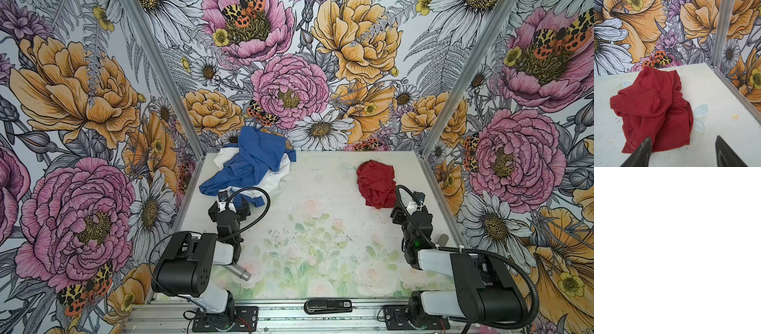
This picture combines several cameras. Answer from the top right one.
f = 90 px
Is the red cloth seen at (653, 110) sitting left or right of the fingertips?
Answer:
Left.
